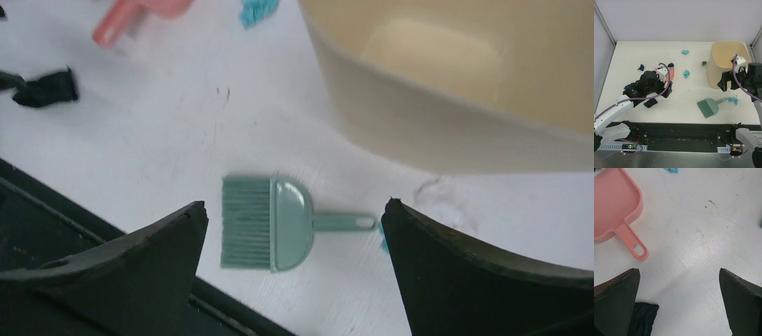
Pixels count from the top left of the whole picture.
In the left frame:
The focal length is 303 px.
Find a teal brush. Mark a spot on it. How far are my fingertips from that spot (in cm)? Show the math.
Where the fingertips would meet: pixel (294, 206), depth ≈ 14.9 cm
Teal brush: pixel (269, 219), depth ≈ 38.7 cm
Ahead = object depth − fingertip depth = 38.7 − 14.9 = 23.8 cm
Right of the fingertips ≈ -3.5 cm
Down from the fingertips ≈ 4.5 cm
Total distance = √(ahead² + right² + down²) = √(23.8² + (-3.5)² + 4.5²) = 24.5 cm
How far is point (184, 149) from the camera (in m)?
0.41
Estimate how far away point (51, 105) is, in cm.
45.0
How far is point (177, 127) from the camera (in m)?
0.42
